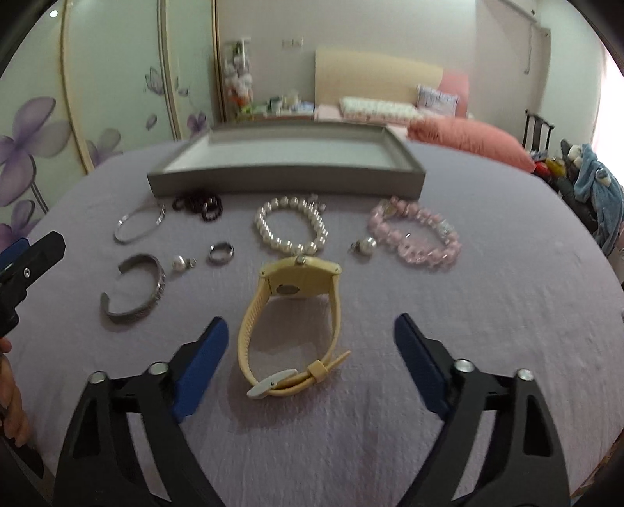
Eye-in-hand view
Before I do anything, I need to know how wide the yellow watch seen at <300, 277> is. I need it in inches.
Roughly 2.1 in.
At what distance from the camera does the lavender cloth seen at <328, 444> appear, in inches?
Roughly 3.7 in.
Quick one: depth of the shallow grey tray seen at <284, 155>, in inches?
Roughly 13.1 in.
